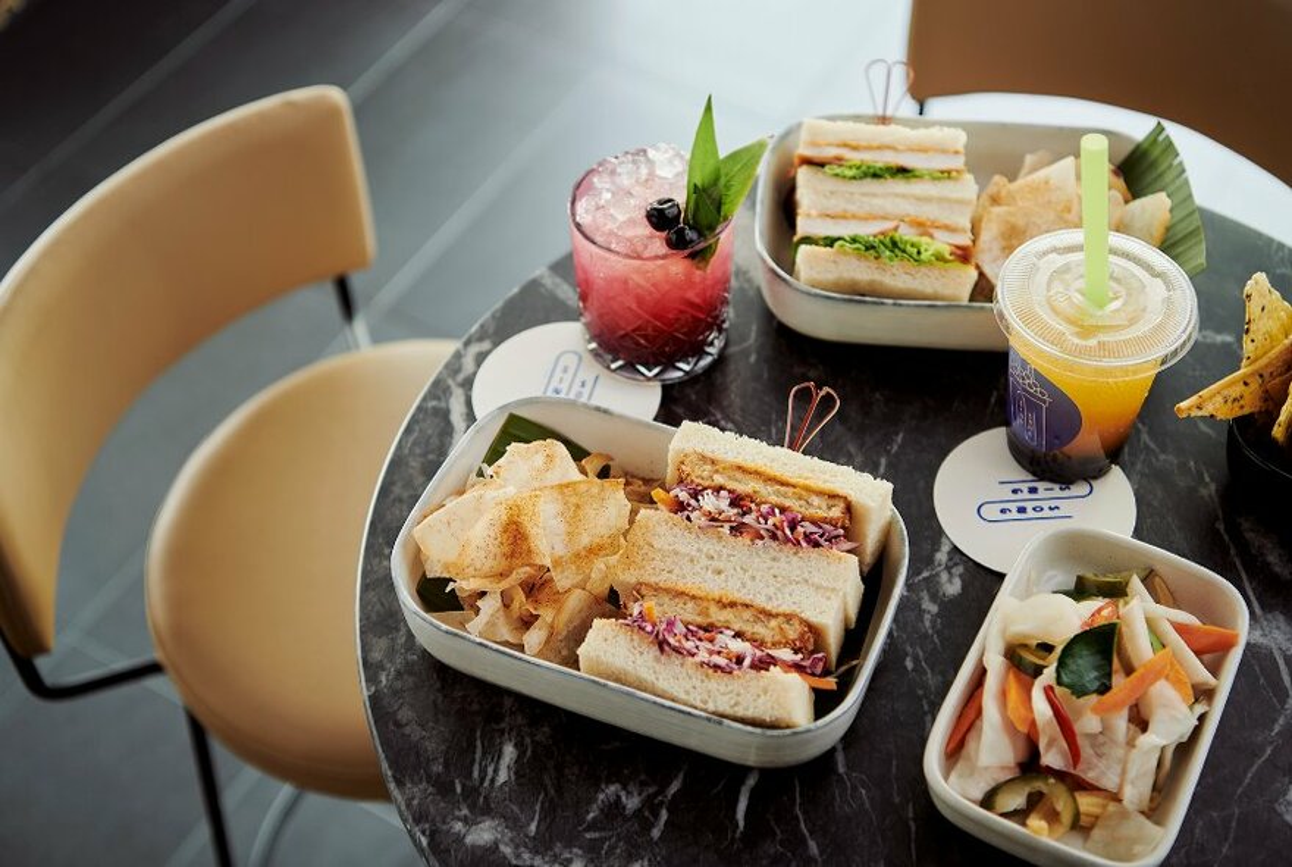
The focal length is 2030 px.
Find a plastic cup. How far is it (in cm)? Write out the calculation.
Pixel: (1085, 350)
Edges: (1044, 476), (1123, 235)
Span in the image = √((1123 − 1044)² + (476 − 235)²) = 254 px
Real span ≈ 12.3 cm
Depth = focal length × real span ÷ span in the image = 2030 × 12.3 ÷ 254 = 98.3 cm
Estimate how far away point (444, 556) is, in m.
0.937
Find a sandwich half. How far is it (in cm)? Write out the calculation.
Pixel: (708, 656)
Edges: (588, 632), (831, 685)
Span in the image = √((831 − 588)² + (685 − 632)²) = 249 px
Real span ≈ 11.1 cm
Depth = focal length × real span ÷ span in the image = 2030 × 11.1 ÷ 249 = 90.5 cm
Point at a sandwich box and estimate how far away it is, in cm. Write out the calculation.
Pixel: (602, 692)
Edges: (413, 512), (858, 706)
Span in the image = √((858 − 413)² + (706 − 512)²) = 485 px
Real span ≈ 22.0 cm
Depth = focal length × real span ÷ span in the image = 2030 × 22.0 ÷ 485 = 92.1 cm
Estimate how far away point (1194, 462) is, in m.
1.032
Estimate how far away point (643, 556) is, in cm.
94.6
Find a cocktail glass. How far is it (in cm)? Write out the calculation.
Pixel: (646, 287)
Edges: (590, 169), (690, 375)
Span in the image = √((690 − 590)² + (375 − 169)²) = 229 px
Real span ≈ 11.8 cm
Depth = focal length × real span ÷ span in the image = 2030 × 11.8 ÷ 229 = 104.6 cm
